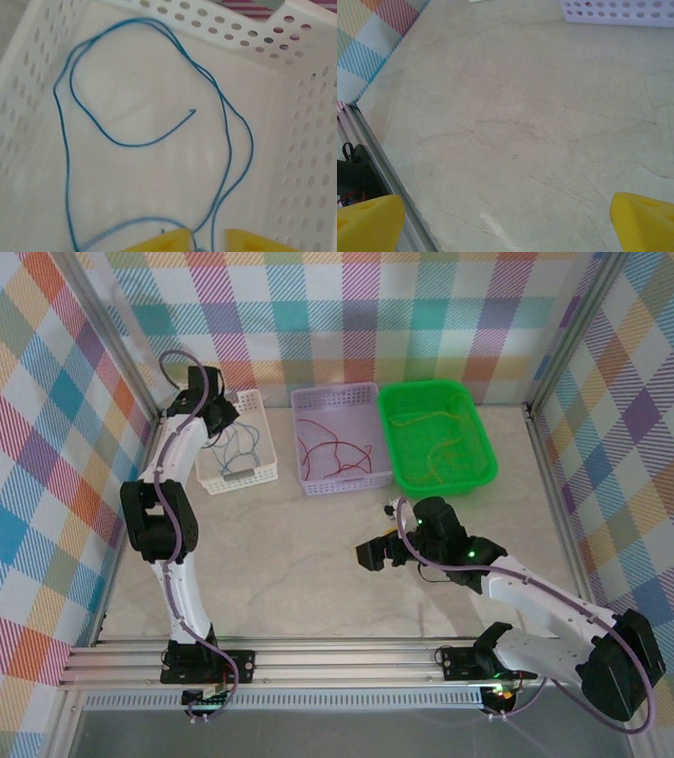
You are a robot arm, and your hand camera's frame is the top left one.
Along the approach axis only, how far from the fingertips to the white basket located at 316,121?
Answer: 15.9cm.
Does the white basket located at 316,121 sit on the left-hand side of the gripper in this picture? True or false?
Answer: False.
